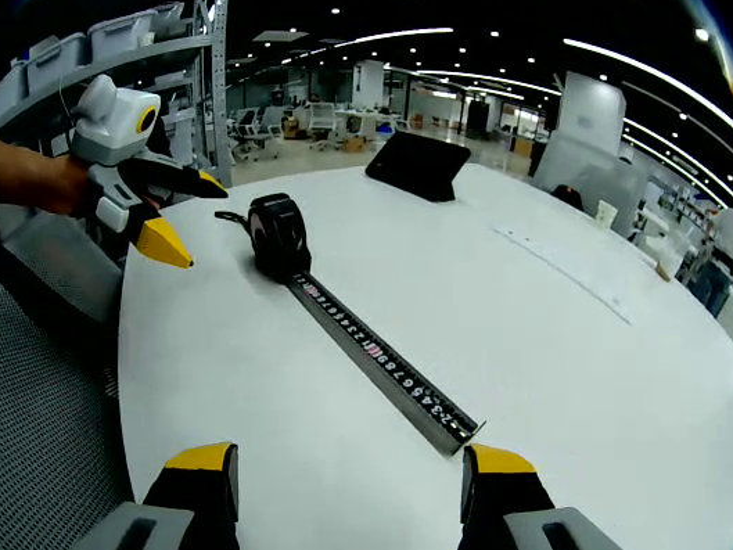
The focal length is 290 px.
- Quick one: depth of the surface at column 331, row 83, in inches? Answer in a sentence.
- The distance between the lens and the surface at column 331, row 83 is 198.2 inches.
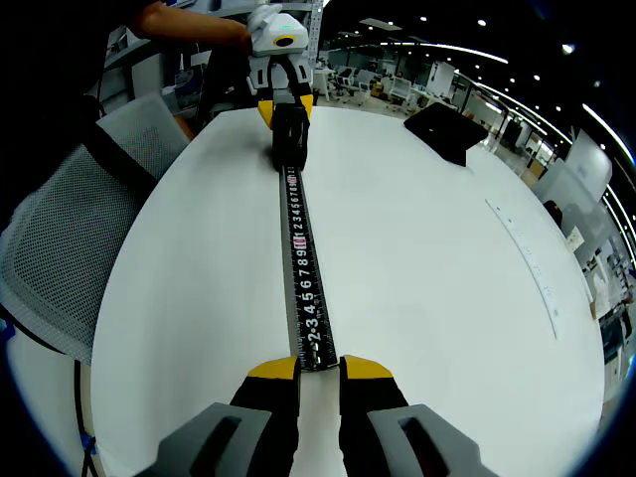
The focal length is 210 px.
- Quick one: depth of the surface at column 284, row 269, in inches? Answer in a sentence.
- The distance between the lens and the surface at column 284, row 269 is 6.8 inches.
